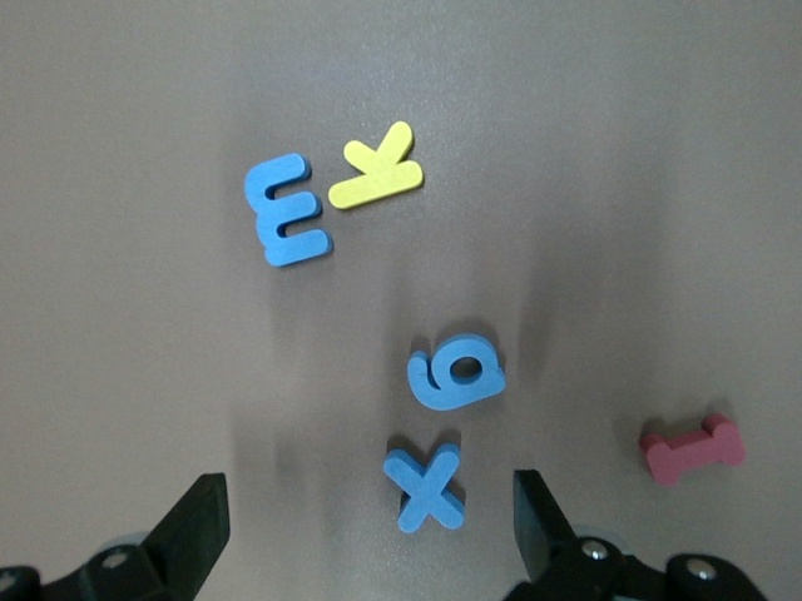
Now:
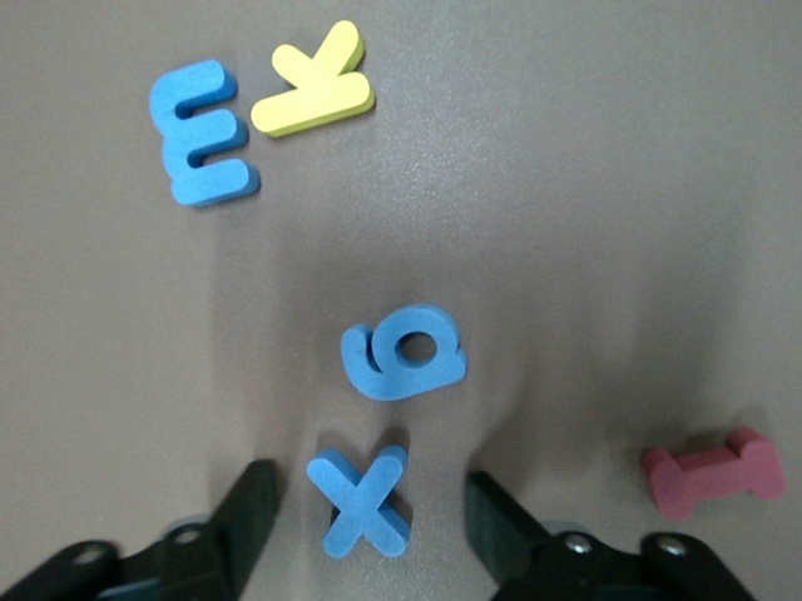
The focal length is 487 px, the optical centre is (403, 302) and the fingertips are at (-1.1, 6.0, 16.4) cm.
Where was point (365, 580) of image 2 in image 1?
[430, 548]
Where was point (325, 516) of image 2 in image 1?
[397, 501]
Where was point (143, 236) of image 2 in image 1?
[240, 290]
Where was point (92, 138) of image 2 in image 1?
[194, 214]
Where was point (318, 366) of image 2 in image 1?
[388, 386]
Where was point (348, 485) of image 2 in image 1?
[416, 476]
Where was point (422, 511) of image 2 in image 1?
[473, 492]
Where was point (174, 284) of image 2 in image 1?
[267, 328]
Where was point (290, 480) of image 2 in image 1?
[367, 475]
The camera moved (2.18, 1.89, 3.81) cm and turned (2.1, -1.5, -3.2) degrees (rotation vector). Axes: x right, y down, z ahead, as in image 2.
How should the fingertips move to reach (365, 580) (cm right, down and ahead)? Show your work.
Same point in image 1: (430, 548)
Lens distortion: small
Without the rotation = (430, 548) rotated by (-2.1, 1.5, 3.2) degrees = (429, 573)
Disparity in x = 429 − 365 = 64 px
Pixels from centre = 429 − 403 = 26 px
Depth = (focal length × move right − pixels from centre × move ahead) / disparity = (487 × 2.18 − 26 × 3.81) / 64 = (1061.66 − 99.06) / 64 = 962.6 / 64 = 15.0 cm
Right of the camera = (x − centre x) × depth / focal length = (365 − 403) × 15.0 / 487 = -1.2 cm
Down from the camera = (y − centre y) × depth / focal length = (580 − 302) × 15.0 / 487 = 8.6 cm
Offset = (right, down, depth) − fingertips = (-1.2, 8.6, 15.0) − (-1.1, 6.0, 16.4) = (-0.1, 2.6, -1.4) cm
If I closed now, would that point be between the fingertips? no
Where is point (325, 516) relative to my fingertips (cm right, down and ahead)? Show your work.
Same point in image 1: (397, 501)
Lens distortion: small
Without the rotation = (397, 501) rotated by (-2.1, 1.5, 3.2) degrees = (398, 522)
Disparity in x = 398 − 325 = 73 px
Pixels from centre = 398 − 403 = -5 px
Depth = (focal length × move right − pixels from centre × move ahead) / disparity = (487 × 2.18 − (-5) × 3.81) / 73 = (1061.66 − (-19.05)) / 73 = 1080.71 / 73 = 14.8 cm
Right of the camera = (x − centre x) × depth / focal length = (325 − 403) × 14.8 / 487 = -2.4 cm
Down from the camera = (y − centre y) × depth / focal length = (516 − 302) × 14.8 / 487 = 6.5 cm
Offset = (right, down, depth) − fingertips = (-2.4, 6.5, 14.8) − (-1.1, 6.0, 16.4) = (-1.3, 0.5, -1.6) cm
If I closed now, would that point be between the fingertips? yes
